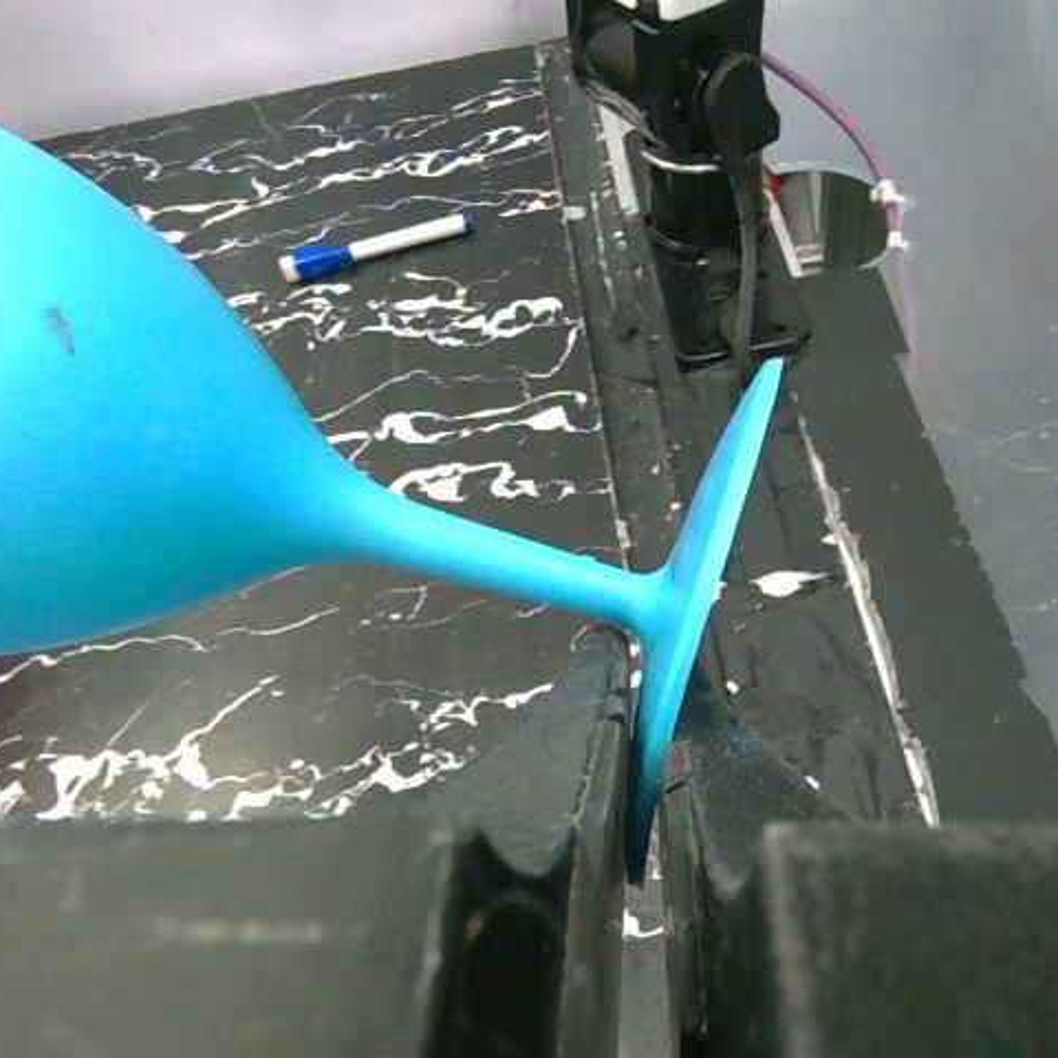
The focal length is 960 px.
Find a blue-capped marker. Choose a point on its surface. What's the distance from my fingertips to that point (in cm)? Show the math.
Where the fingertips would meet: at (641, 652), depth ≈ 14.9 cm
Blue-capped marker: at (320, 258), depth ≈ 54.2 cm
Forward = object depth - fingertip depth = 54.2 - 14.9 = 39.3 cm
Right of the fingertips ≈ -19.0 cm
Down from the fingertips ≈ -17.7 cm
Distance = √(forward² + right² + down²) = √(39.3² + (-19.0)² + (-17.7)²) = 47.1 cm
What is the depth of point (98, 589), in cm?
12.1
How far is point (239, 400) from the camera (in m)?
0.126
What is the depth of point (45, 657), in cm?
42.2
